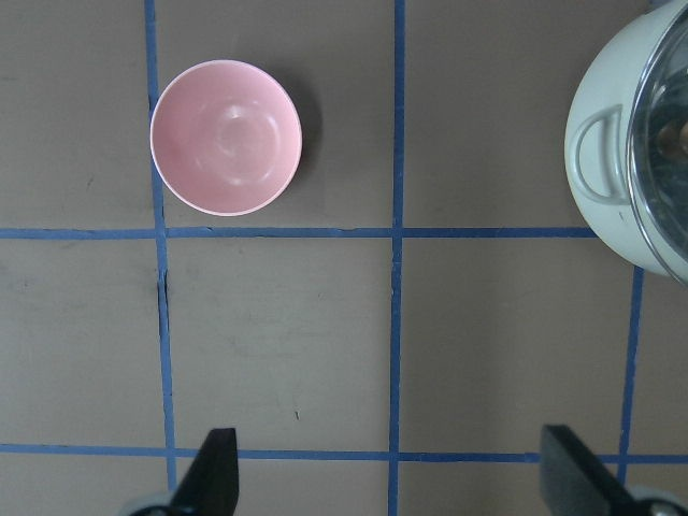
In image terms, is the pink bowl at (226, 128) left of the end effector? yes
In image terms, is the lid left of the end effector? no
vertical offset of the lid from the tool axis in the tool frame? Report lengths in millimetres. up by 141 mm
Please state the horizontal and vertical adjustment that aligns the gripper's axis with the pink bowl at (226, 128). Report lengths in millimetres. left by 129 mm, up by 150 mm
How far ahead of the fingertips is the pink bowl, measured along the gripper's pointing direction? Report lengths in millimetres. roughly 336 mm
